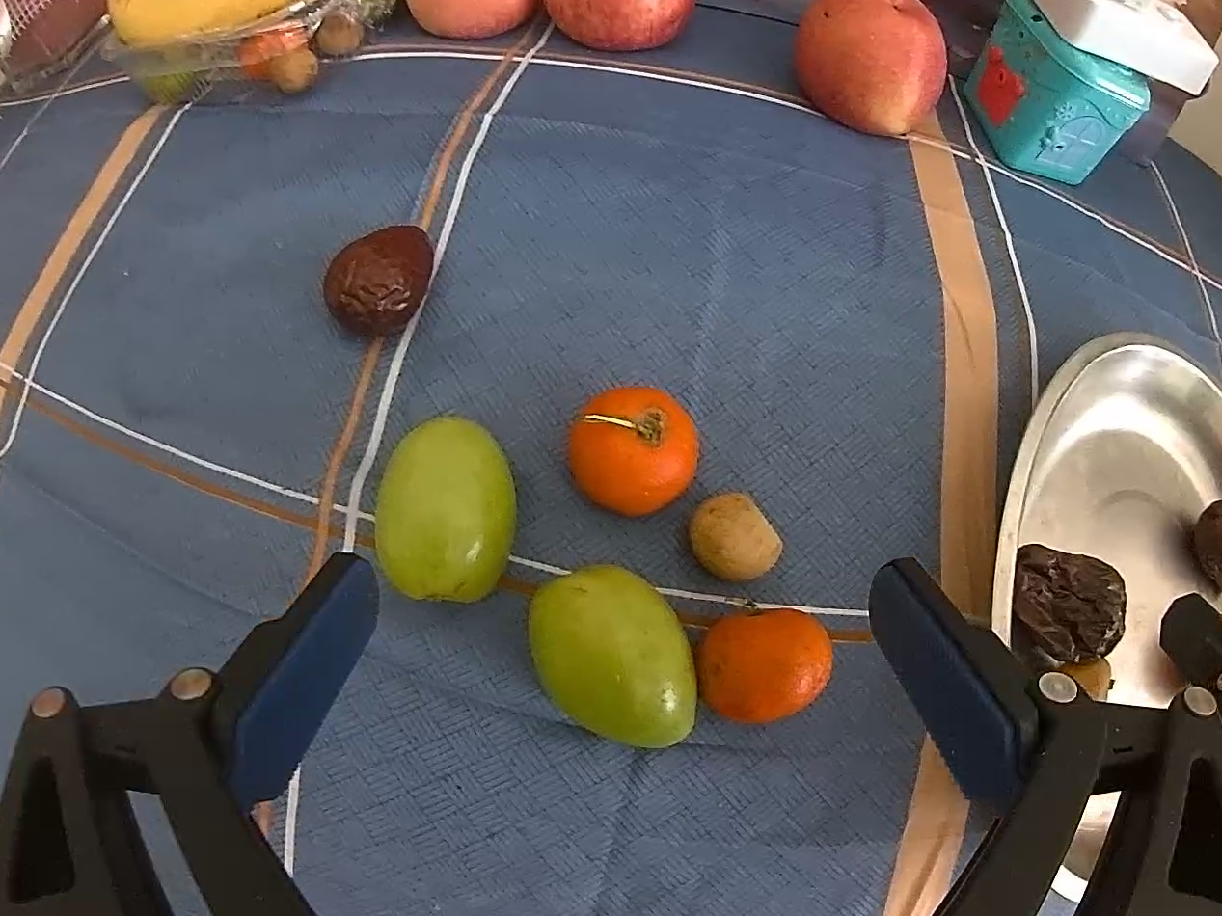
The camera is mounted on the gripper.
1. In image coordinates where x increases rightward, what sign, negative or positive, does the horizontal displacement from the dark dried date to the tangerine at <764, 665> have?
Positive.
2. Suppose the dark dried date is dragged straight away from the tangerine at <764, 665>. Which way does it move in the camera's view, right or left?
Left.
